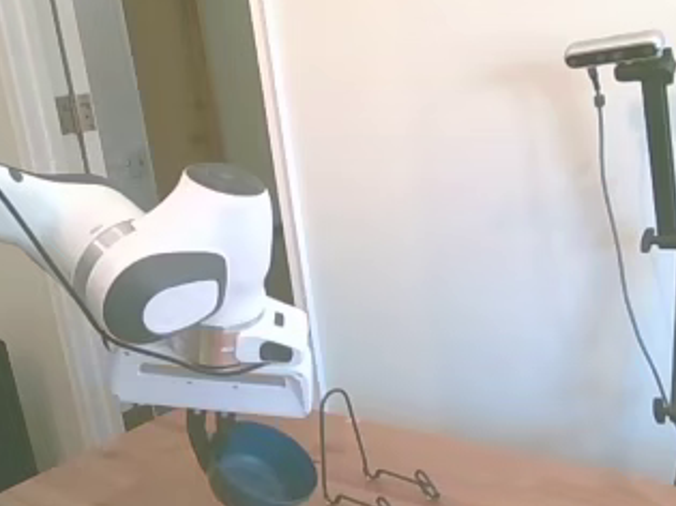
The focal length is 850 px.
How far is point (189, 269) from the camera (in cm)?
67.6
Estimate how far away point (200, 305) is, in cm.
69.6
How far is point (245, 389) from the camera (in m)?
0.827
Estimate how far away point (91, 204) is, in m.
0.708
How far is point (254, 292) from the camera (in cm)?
75.9
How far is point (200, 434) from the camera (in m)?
0.868
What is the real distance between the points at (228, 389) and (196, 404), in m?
0.038
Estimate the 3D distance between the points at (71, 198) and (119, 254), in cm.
9.0
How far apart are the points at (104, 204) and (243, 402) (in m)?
0.243
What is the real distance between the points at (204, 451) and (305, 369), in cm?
16.0
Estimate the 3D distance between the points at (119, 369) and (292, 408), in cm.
17.2
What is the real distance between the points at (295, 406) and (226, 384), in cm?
7.1
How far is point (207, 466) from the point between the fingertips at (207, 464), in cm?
1.4
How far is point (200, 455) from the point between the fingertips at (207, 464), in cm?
2.7
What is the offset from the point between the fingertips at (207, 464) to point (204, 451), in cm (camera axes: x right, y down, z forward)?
0.2, -1.9, -2.6
